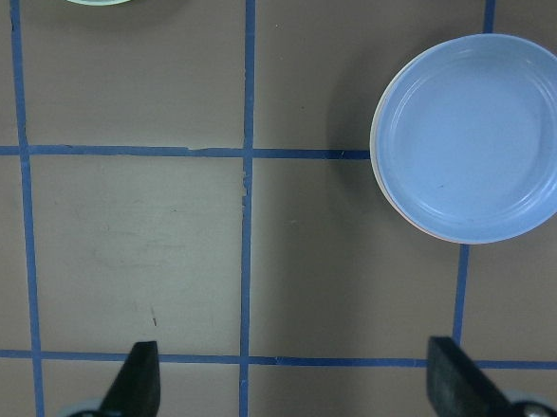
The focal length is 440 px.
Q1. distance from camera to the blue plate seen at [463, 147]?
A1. 18.2 inches

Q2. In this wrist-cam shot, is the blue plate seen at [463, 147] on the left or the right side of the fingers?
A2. right

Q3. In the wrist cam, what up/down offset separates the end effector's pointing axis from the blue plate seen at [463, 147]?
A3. 2.7 inches up

